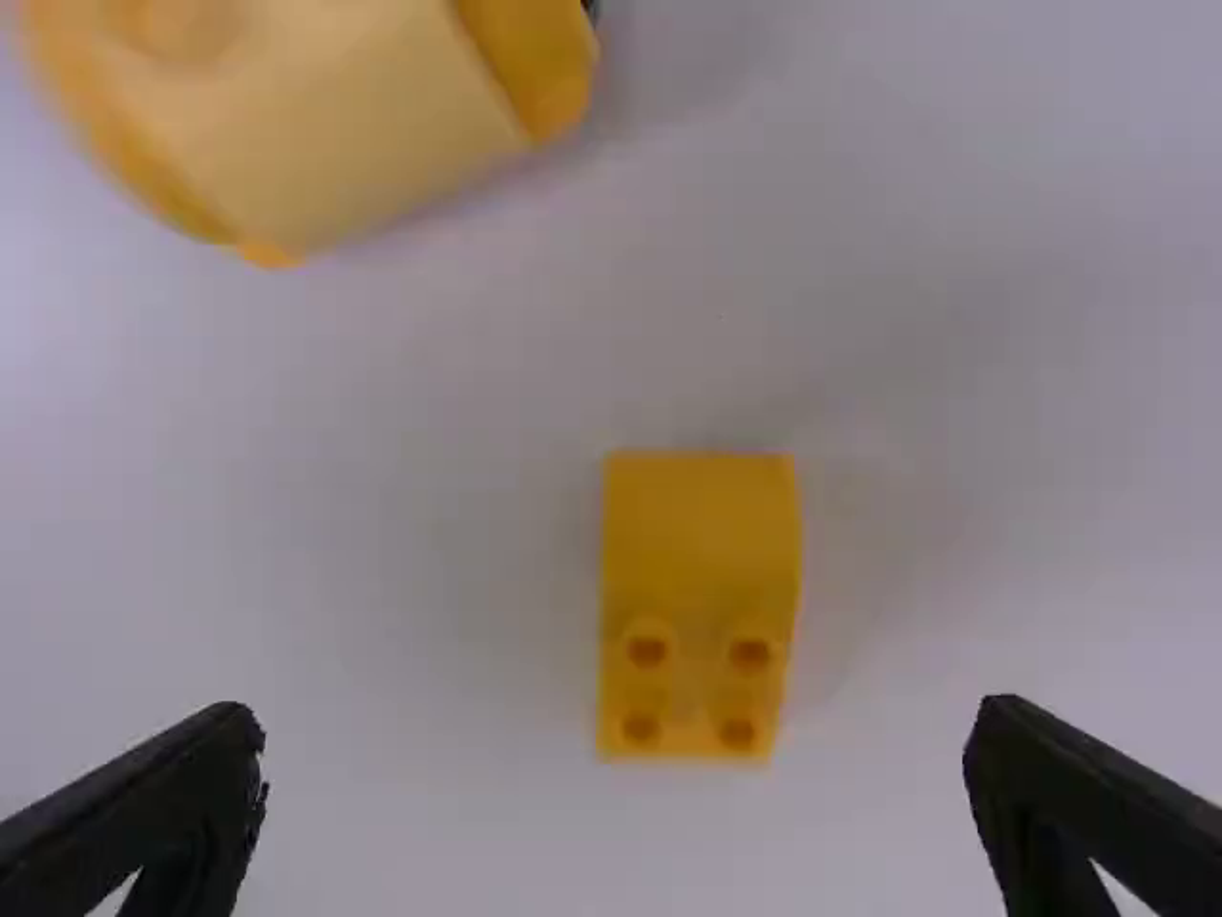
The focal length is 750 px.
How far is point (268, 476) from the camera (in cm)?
13.2
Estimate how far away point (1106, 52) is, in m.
0.102
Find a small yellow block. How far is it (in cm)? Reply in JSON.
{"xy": [701, 526], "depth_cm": 11.6}
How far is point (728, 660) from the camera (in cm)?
12.0
